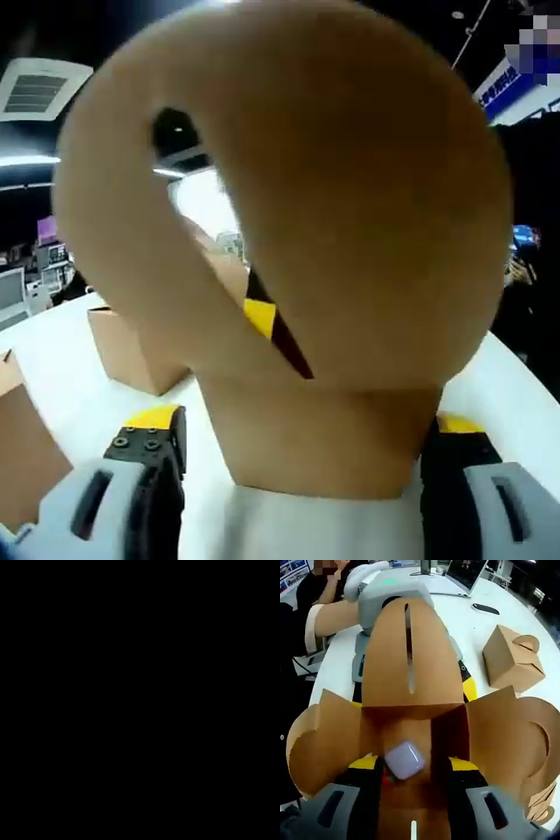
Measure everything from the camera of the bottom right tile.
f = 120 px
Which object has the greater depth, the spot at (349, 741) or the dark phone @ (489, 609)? dark phone @ (489, 609)
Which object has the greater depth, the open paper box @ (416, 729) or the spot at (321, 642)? spot at (321, 642)
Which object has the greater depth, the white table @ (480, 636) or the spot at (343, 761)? white table @ (480, 636)
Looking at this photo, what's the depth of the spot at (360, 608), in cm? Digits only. 7.9
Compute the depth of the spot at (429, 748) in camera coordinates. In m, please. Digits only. 0.169
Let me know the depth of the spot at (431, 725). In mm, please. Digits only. 179
